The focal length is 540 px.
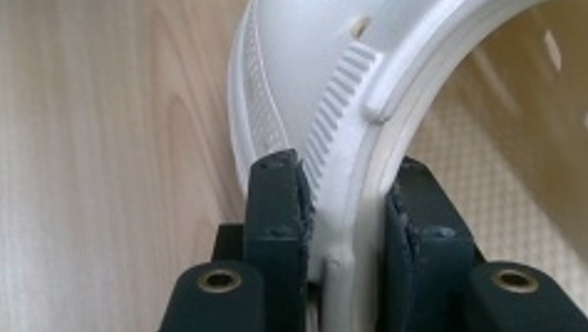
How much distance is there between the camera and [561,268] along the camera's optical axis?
0.20m

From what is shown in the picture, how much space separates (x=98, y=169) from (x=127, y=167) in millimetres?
13

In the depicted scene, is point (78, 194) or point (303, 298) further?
point (78, 194)

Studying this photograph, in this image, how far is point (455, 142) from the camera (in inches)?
8.58

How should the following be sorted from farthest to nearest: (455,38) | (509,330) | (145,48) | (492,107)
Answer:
(145,48)
(492,107)
(455,38)
(509,330)

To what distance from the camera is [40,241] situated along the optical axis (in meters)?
0.21

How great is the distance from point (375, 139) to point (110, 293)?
15.4cm

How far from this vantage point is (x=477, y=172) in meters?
0.21

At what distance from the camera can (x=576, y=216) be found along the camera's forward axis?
7.71 inches

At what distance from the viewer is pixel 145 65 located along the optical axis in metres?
0.24

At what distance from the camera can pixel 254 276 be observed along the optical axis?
0.07 m

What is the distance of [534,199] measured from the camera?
20.7 centimetres

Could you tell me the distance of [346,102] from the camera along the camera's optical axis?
0.09 m

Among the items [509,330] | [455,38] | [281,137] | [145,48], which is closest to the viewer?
[509,330]

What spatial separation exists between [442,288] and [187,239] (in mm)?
149

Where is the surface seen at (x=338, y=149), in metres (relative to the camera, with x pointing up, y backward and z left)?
(0.003, -0.086, -0.007)

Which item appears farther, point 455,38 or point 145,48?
point 145,48

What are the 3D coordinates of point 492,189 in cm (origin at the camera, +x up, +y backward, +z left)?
(-0.9, -21.2, -7.8)

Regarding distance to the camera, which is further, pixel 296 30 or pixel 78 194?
pixel 78 194

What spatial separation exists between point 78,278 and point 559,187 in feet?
0.61

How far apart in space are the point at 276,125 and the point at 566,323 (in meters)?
0.08

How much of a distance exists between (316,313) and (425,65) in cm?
4.4

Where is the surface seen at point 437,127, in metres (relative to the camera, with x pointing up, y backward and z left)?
(0.016, -0.220, -0.059)
